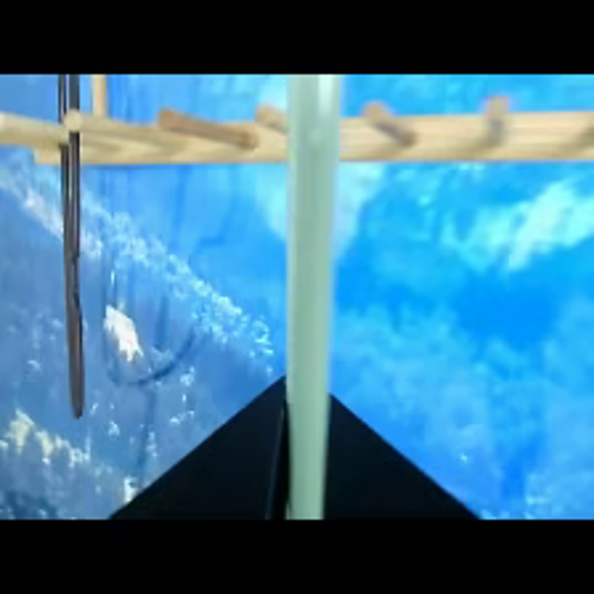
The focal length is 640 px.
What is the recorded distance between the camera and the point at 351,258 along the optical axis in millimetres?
311

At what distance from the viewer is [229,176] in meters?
0.329

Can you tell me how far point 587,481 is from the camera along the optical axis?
0.285m

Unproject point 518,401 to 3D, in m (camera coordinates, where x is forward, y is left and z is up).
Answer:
(0.291, -0.110, -0.043)

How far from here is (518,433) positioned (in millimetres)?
293

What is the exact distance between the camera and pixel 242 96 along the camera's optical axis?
1.051ft

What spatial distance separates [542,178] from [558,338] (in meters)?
0.070

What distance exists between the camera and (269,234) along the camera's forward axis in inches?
12.78

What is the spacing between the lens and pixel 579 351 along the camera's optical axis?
280 millimetres

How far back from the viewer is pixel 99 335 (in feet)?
1.209

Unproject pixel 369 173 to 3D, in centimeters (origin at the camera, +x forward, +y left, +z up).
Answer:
(30.4, -4.4, 6.4)

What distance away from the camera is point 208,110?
0.328m

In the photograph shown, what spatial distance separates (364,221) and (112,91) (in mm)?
157

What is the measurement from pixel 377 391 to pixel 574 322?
0.095 m

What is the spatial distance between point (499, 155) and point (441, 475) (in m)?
0.153

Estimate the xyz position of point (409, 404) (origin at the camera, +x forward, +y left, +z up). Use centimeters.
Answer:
(31.0, -6.4, -4.7)

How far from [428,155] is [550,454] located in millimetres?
147

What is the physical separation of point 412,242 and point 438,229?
0.014 metres
